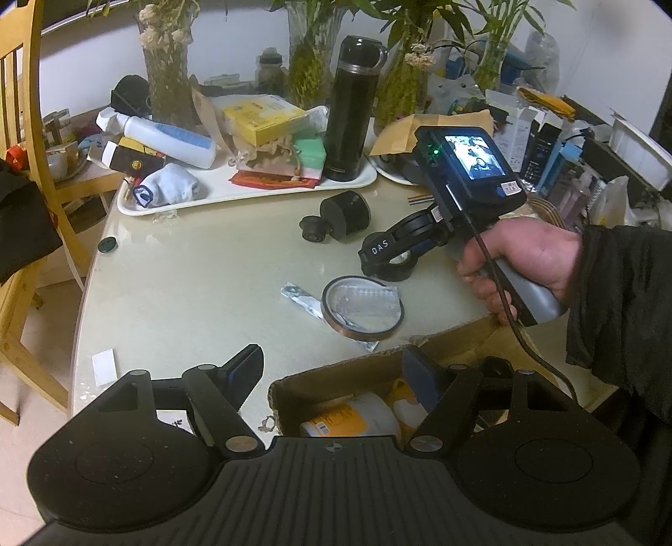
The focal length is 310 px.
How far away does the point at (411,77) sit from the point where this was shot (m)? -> 0.541 m
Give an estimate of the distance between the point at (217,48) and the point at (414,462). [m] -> 1.113 m
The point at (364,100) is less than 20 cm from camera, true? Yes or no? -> no
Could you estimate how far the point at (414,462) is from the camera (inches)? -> 2.0 in
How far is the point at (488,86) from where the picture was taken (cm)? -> 59.9 cm
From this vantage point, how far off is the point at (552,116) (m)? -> 0.517 m
